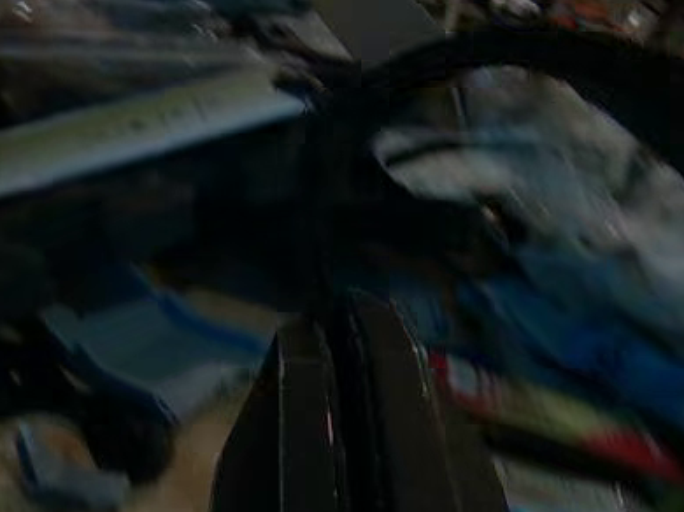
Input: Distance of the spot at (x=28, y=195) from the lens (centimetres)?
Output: Approximately 21.2 cm.
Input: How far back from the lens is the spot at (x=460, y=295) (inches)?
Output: 11.1 in, roughly.
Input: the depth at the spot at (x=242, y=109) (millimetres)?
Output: The spot at (x=242, y=109) sits about 242 mm away.
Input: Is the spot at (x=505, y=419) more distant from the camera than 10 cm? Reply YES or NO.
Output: YES
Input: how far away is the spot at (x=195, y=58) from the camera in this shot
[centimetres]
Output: 27.6 cm or so.
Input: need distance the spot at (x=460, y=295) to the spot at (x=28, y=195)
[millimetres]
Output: They're about 161 mm apart.
